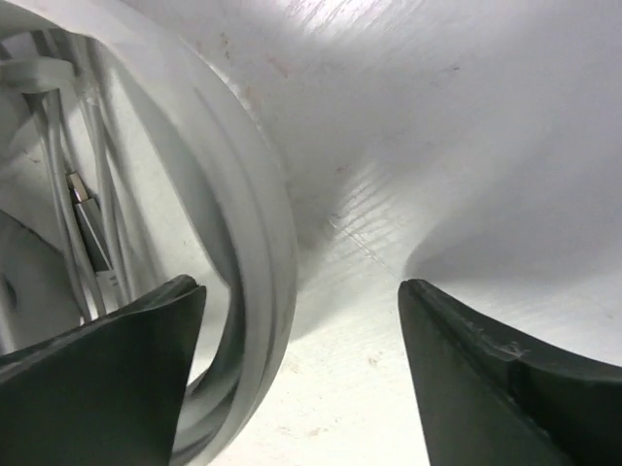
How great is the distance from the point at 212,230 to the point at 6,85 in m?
0.104

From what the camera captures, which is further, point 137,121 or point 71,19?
point 137,121

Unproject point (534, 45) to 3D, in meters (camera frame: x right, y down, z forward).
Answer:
(0.056, -0.047, 0.105)

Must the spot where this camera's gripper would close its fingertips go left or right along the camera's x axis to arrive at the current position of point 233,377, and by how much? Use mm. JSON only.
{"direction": "left", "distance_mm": 21}

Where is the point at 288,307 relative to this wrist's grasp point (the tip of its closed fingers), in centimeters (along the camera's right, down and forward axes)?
(-0.4, 0.7, -0.7)

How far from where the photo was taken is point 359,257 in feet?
0.516

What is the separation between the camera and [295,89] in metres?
0.130

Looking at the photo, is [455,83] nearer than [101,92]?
Yes

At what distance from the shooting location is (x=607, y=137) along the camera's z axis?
111mm

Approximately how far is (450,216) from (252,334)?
0.073 meters

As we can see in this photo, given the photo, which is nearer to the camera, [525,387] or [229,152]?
[525,387]

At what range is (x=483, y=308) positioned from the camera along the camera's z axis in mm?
153

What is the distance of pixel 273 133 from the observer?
140mm

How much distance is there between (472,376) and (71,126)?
0.165 meters

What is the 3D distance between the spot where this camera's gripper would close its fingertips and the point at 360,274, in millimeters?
26

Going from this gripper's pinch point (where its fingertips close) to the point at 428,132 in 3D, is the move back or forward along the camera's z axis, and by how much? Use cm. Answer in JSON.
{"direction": "back", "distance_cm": 2.4}

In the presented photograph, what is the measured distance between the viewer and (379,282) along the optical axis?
161mm

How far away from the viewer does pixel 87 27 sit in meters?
0.115

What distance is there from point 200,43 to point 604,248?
0.139 m

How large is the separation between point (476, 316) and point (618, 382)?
5.5 centimetres

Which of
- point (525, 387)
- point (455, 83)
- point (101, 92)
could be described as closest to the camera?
point (525, 387)

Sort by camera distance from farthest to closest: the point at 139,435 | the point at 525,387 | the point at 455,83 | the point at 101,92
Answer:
1. the point at 101,92
2. the point at 455,83
3. the point at 139,435
4. the point at 525,387

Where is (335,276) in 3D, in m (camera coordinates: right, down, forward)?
(0.010, 0.017, 0.166)

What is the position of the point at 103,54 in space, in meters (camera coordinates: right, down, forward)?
(-0.071, -0.061, 0.142)

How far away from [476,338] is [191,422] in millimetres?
109

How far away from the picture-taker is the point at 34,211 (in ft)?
0.650

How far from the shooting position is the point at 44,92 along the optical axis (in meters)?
0.157
